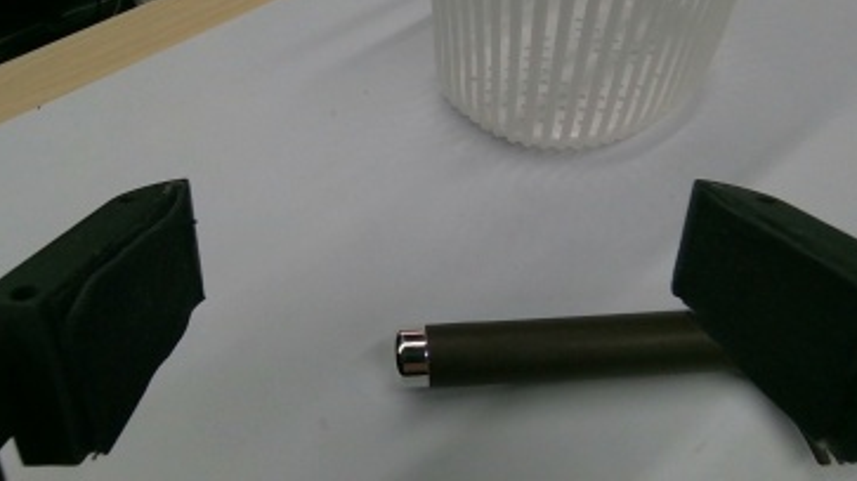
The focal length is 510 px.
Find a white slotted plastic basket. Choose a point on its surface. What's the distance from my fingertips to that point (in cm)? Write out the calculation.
Where the fingertips would meet: at (449, 207), depth ~ 11.2 cm
White slotted plastic basket: at (581, 1), depth ~ 15.4 cm
Forward = object depth - fingertip depth = 15.4 - 11.2 = 4.2 cm
Right of the fingertips ~ 4.4 cm
Down from the fingertips ~ -6.2 cm
Distance = sqrt(forward**2 + right**2 + down**2) = sqrt(4.2**2 + 4.4**2 + (-6.2)**2) = 8.7 cm
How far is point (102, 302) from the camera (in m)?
0.07
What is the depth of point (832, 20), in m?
0.25
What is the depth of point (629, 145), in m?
0.21
